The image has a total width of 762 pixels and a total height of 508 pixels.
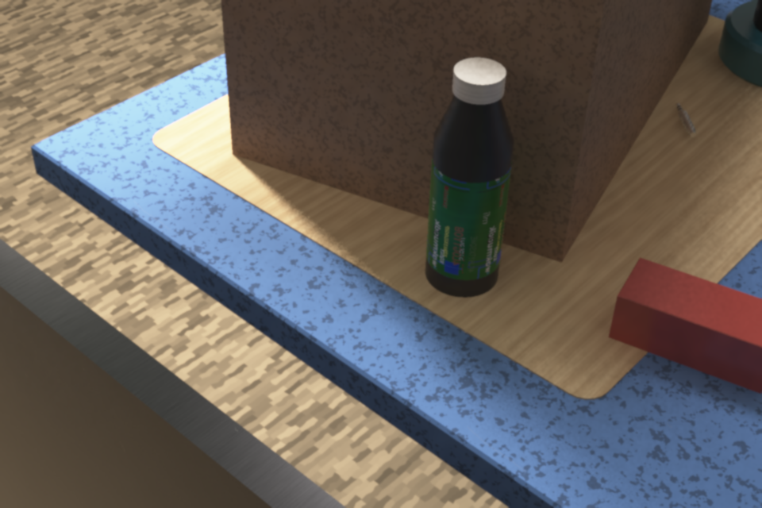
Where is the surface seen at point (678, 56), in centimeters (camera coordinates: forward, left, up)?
(93.5, -24.4, 16.2)

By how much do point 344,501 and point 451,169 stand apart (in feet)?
3.577

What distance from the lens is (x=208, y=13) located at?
2807mm

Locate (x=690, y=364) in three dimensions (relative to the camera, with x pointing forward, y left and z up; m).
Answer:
(0.687, -0.187, -0.067)

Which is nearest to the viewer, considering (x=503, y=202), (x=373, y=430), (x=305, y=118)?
(x=503, y=202)

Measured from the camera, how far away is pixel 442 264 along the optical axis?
72.1 cm

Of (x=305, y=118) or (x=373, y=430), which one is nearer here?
(x=305, y=118)

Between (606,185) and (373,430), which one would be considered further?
(373,430)

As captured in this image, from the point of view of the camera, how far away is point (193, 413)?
48.3 centimetres

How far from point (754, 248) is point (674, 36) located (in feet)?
0.652

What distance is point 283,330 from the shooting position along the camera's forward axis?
28.43 inches

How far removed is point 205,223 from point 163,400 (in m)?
0.312

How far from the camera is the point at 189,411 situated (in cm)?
48.4

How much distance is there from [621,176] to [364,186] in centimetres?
19.2

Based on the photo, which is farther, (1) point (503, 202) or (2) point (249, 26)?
(2) point (249, 26)

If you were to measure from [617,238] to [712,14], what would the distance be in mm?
356

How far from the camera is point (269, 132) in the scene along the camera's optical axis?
0.818m

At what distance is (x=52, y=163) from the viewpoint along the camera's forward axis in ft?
2.766

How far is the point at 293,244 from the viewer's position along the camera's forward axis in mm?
772

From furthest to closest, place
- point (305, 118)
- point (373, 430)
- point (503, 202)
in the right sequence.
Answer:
point (373, 430), point (305, 118), point (503, 202)

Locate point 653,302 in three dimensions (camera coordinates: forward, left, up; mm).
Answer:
(680, -163, -29)

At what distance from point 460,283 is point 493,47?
0.490 feet

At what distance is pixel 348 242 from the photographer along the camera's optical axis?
0.773 meters
